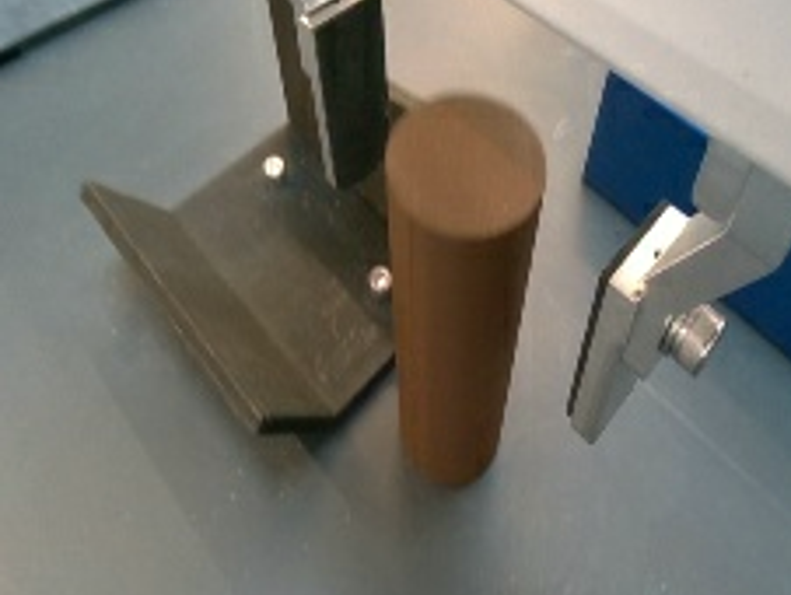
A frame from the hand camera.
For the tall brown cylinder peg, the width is 1.4 inches.
